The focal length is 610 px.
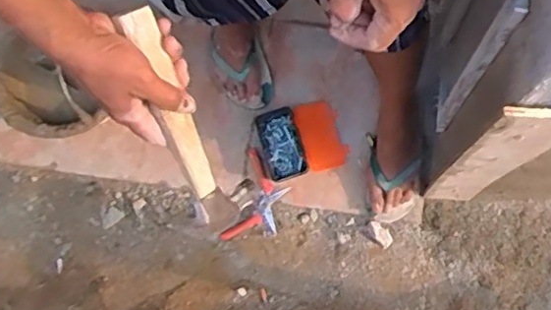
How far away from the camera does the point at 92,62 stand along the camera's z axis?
56.8 centimetres

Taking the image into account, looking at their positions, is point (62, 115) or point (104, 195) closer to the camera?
point (62, 115)

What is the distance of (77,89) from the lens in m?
1.217

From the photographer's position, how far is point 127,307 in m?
1.282

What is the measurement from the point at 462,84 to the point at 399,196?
38.0cm

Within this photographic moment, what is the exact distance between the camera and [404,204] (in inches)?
48.15

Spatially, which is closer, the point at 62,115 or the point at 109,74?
the point at 109,74

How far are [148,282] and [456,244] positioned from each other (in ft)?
2.079

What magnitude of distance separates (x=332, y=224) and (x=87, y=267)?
1.659ft

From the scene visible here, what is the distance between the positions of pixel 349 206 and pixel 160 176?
403 mm

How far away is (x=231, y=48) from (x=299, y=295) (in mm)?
521

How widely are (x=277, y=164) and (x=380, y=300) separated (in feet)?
1.119

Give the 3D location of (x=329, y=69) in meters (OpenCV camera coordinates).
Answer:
(0.121, -0.187, 1.319)

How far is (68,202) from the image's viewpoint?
4.423 ft

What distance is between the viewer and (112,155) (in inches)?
52.71

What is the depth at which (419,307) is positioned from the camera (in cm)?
122.6

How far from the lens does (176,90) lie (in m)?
0.620

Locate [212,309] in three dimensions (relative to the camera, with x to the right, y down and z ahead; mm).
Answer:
(-116, 298, 1242)

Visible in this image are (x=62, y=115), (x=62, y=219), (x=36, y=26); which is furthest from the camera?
(x=62, y=219)

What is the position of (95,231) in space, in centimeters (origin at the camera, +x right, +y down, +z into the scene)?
(-36.5, 15.5, 134.2)

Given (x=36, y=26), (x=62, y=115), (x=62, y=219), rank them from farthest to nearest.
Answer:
(x=62, y=219), (x=62, y=115), (x=36, y=26)

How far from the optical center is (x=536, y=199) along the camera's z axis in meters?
1.228
